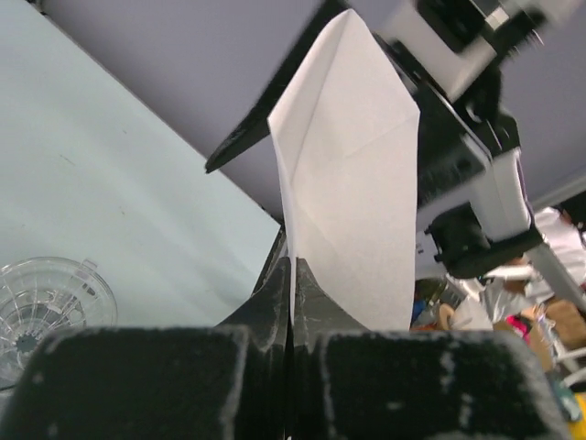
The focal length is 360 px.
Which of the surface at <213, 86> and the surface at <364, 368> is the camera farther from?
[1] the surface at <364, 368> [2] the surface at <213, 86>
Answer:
[2] the surface at <213, 86>
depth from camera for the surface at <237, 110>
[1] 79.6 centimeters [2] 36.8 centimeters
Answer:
[1] 79.6 centimeters
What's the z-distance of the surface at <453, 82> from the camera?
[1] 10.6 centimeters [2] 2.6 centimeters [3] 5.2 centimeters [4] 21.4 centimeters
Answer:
[4] 21.4 centimeters
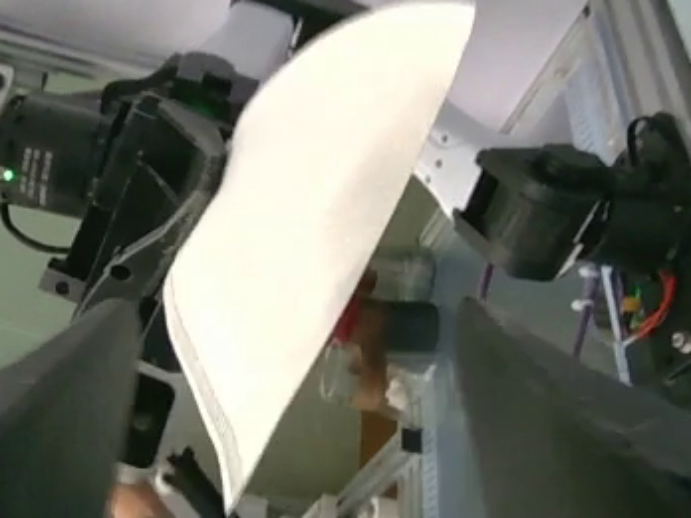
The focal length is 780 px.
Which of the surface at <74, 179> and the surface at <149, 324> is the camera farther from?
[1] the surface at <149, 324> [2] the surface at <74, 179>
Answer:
[2] the surface at <74, 179>
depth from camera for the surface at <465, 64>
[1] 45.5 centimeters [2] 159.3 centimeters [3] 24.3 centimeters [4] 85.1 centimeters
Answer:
[4] 85.1 centimeters
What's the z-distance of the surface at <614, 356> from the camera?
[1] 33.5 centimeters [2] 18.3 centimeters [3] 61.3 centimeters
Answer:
[3] 61.3 centimeters
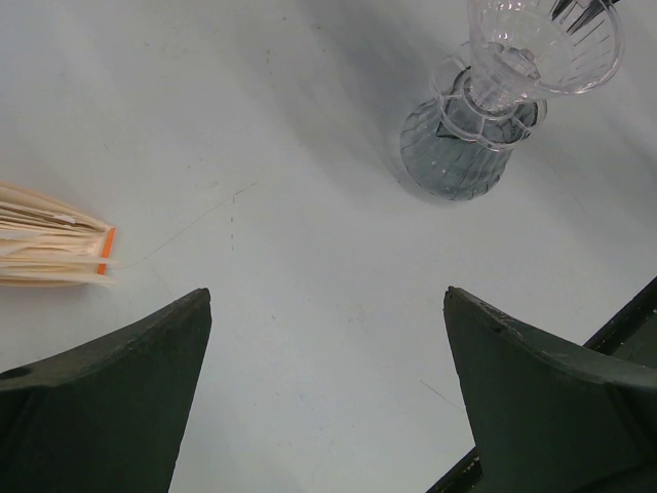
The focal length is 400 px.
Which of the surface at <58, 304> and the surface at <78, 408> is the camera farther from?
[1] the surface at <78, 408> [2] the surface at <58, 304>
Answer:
[2] the surface at <58, 304>
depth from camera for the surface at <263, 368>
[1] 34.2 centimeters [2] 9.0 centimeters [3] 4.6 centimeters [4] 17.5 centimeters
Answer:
[1] 34.2 centimeters
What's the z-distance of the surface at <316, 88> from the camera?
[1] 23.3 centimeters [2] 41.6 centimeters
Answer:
[2] 41.6 centimeters
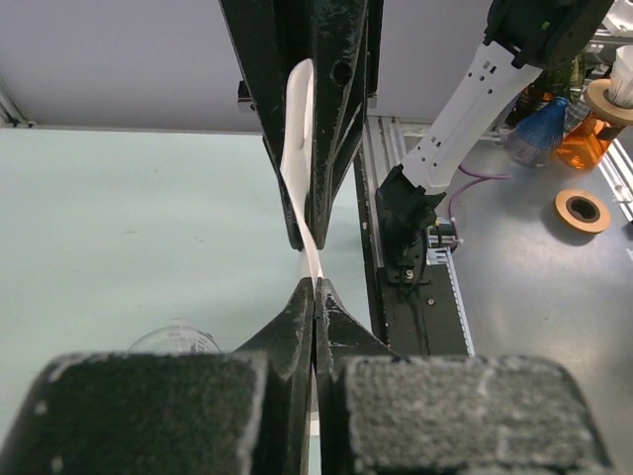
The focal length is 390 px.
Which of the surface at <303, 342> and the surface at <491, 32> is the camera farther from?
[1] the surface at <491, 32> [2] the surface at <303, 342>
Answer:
[1] the surface at <491, 32>
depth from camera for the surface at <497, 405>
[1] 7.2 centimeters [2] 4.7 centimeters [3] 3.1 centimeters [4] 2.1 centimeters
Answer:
[3] 3.1 centimeters
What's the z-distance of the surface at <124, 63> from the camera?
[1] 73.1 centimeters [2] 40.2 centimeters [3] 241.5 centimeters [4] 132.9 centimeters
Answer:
[1] 73.1 centimeters
